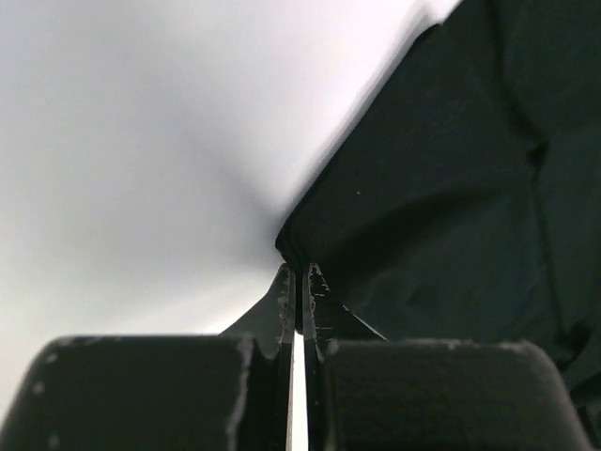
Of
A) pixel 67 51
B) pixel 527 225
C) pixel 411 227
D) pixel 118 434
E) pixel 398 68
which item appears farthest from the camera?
pixel 527 225

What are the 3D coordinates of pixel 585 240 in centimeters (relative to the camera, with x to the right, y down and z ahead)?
(21.3, 0.9, 27.1)

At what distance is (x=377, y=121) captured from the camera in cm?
15.7

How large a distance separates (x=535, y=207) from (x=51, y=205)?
0.849 ft

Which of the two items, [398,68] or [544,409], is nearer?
[544,409]

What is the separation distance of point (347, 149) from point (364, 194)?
0.079 ft

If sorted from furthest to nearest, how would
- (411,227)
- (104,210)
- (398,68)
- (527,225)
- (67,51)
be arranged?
1. (527,225)
2. (411,227)
3. (398,68)
4. (104,210)
5. (67,51)

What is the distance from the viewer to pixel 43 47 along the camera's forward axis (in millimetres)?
92

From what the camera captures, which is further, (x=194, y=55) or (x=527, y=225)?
(x=527, y=225)

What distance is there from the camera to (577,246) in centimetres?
27.0

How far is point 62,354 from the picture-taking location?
0.033 metres

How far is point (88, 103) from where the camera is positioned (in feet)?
0.331

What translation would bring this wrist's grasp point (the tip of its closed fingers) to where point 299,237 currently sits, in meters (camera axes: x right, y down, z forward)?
(0.000, -0.014, 0.013)

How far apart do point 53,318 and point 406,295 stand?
0.170 metres

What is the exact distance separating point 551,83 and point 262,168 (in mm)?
171

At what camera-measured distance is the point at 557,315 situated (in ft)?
0.971

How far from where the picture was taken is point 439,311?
0.756 ft

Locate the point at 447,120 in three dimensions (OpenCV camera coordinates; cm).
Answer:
(7.0, -5.1, 17.4)

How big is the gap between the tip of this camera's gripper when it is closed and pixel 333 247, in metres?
0.029

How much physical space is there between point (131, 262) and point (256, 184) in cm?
5.2

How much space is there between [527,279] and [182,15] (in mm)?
271

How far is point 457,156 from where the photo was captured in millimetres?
187

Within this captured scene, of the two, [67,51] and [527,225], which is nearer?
[67,51]

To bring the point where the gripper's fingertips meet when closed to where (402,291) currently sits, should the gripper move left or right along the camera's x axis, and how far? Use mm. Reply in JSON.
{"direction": "right", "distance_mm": 59}

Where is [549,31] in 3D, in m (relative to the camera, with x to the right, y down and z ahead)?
(0.125, -0.099, 0.182)

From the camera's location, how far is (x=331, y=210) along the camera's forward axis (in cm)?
16.5

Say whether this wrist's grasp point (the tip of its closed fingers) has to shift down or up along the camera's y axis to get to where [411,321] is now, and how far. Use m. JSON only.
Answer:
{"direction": "down", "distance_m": 0.040}
